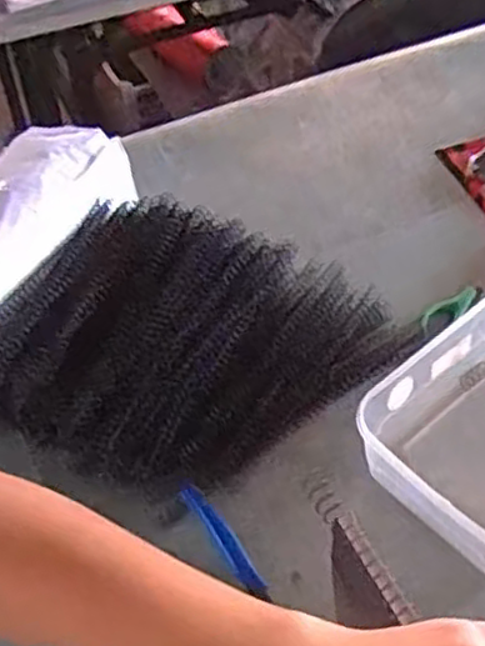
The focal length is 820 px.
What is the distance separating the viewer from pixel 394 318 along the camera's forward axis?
2.235 feet

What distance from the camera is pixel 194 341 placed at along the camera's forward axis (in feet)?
1.996

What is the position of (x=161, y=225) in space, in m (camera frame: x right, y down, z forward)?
(-0.064, -0.075, 0.683)

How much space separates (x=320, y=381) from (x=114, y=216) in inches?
8.62

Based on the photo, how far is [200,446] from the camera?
58.4cm

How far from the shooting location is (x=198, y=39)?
185.6 centimetres

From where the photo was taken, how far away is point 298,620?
28.8 centimetres

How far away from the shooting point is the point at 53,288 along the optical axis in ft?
2.046

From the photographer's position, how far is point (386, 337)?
665 mm

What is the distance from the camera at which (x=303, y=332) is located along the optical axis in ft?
2.123

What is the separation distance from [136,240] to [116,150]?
10.5cm

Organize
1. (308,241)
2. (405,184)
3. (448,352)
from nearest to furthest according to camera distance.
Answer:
(448,352)
(308,241)
(405,184)

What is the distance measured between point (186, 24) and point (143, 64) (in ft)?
1.382

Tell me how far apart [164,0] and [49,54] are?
0.923 feet

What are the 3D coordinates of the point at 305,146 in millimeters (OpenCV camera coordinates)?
(64, -170, 853)

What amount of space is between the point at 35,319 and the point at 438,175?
1.417 feet

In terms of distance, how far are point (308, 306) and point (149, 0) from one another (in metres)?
0.928

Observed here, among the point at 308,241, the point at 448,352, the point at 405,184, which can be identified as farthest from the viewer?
the point at 405,184

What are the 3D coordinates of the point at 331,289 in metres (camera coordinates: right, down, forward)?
(0.074, -0.025, 0.683)

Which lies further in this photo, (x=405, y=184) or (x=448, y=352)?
(x=405, y=184)

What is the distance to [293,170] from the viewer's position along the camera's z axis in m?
0.833

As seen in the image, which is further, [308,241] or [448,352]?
[308,241]
